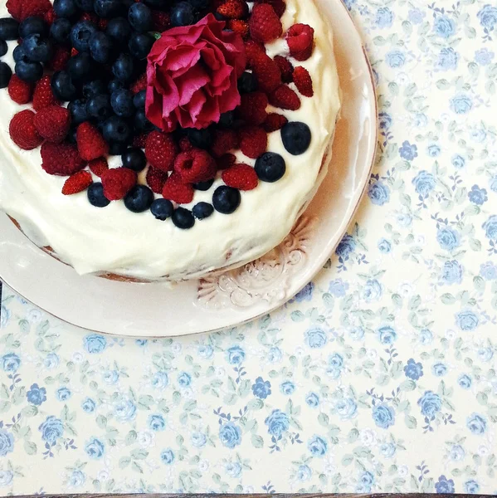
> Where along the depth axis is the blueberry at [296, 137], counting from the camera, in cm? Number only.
44.5
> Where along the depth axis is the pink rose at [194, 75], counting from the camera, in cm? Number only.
39.7
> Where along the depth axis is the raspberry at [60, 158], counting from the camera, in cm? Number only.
43.9
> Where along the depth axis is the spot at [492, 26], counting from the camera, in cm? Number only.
54.5
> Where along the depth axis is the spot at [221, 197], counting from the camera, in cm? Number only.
44.3
